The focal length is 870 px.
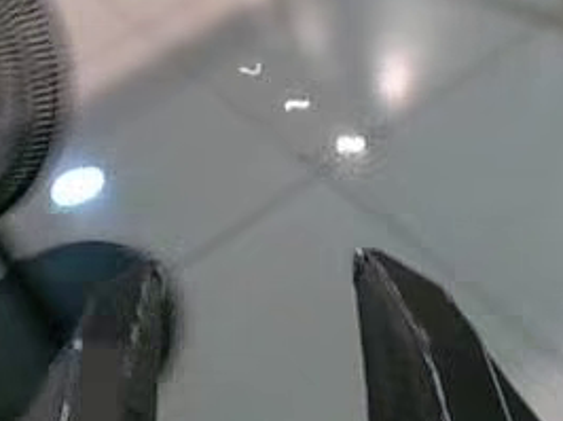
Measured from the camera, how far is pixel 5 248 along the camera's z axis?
2.961 ft

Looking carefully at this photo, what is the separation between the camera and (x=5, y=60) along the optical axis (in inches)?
31.36

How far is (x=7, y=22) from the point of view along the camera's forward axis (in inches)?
31.37

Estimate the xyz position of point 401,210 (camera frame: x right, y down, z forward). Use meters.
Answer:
(0.144, -0.001, 1.089)

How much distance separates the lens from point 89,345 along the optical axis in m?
0.09

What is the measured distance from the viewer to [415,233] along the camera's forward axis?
1.05 metres

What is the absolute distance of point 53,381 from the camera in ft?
0.28

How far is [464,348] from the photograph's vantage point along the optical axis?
0.289ft

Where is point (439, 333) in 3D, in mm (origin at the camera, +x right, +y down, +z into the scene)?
(15, 12, 89)

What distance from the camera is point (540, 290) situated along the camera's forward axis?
0.96 m

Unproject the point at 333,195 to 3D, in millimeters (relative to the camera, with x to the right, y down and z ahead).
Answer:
(64, -21, 1132)

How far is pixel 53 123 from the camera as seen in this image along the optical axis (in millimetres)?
811
